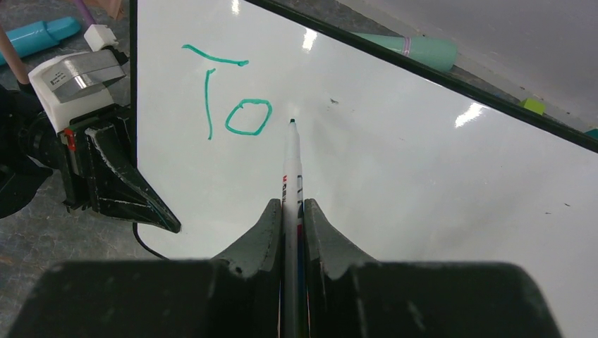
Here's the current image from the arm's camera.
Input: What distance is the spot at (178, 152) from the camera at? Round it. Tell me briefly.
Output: Roughly 26cm from the viewpoint.
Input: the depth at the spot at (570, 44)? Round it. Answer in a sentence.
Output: The spot at (570, 44) sits about 36cm away.
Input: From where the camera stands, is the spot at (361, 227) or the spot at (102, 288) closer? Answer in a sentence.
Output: I'd say the spot at (102, 288).
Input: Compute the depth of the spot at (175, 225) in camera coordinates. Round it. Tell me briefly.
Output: Estimated at 31cm.
